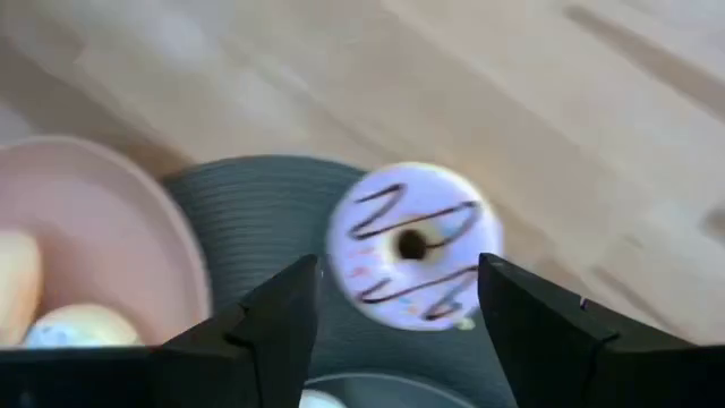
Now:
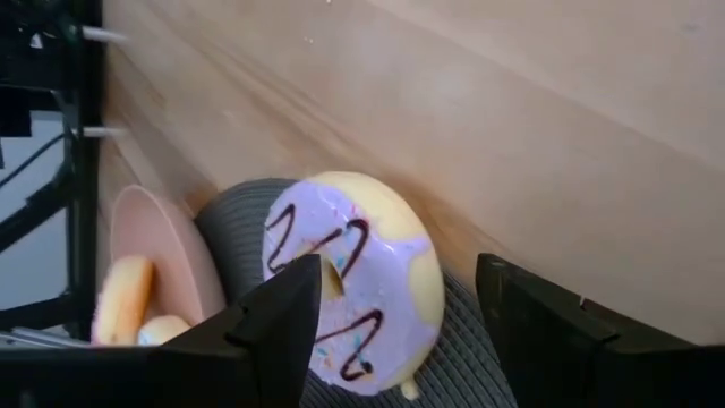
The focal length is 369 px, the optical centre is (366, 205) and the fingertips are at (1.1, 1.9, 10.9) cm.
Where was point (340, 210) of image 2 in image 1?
[456, 192]
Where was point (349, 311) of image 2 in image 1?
[448, 266]
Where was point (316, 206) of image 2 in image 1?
[432, 187]
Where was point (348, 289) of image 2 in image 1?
[451, 250]
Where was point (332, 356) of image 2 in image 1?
[418, 303]
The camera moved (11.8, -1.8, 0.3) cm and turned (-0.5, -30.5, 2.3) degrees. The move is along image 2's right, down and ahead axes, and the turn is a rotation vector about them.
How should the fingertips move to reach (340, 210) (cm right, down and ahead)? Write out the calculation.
Same point in image 1: (456, 192)
Lens distortion: small
With the camera's turn undone = (456, 192) rotated by (0.5, 30.5, -2.3) degrees = (724, 174)
Shift in x = 724 - 340 = 384 px
Pixels from centre = 724 - 366 = 358 px
Depth = (focal length * move right - pixels from centre * move ahead) / shift = (369 * 11.8 - 358 * 0.3) / 384 = (4354.2 - 107.4) / 384 = 4246.8 / 384 = 11.1 cm
Right of the camera = (x - centre x) * depth / focal length = (340 - 366) * 11.1 / 369 = -0.8 cm
Down from the camera = (y - centre y) * depth / focal length = (210 - 205) * 11.1 / 369 = 0.2 cm
From the fingertips = (right, down, depth) - fingertips = (-0.8, 0.2, 11.1) - (1.1, 1.9, 10.9) = (-1.9, -1.7, 0.2) cm
Would the fingertips close on that exact spot? maybe
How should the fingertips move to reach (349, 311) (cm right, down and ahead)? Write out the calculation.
Same point in image 1: (448, 266)
Lens distortion: small
With the camera's turn undone = (448, 266) rotated by (0.5, 30.5, -2.3) degrees = (714, 273)
Shift in x = 714 - 349 = 365 px
Pixels from centre = 714 - 366 = 348 px
Depth = (focal length * move right - pixels from centre * move ahead) / shift = (369 * 11.8 - 348 * 0.3) / 365 = (4354.2 - 104.4) / 365 = 4249.8 / 365 = 11.6 cm
Right of the camera = (x - centre x) * depth / focal length = (349 - 366) * 11.6 / 369 = -0.5 cm
Down from the camera = (y - centre y) * depth / focal length = (311 - 205) * 11.6 / 369 = 3.3 cm
From the fingertips = (right, down, depth) - fingertips = (-0.5, 3.3, 11.6) - (1.1, 1.9, 10.9) = (-1.6, 1.4, 0.7) cm
Would the fingertips close on that exact spot? maybe
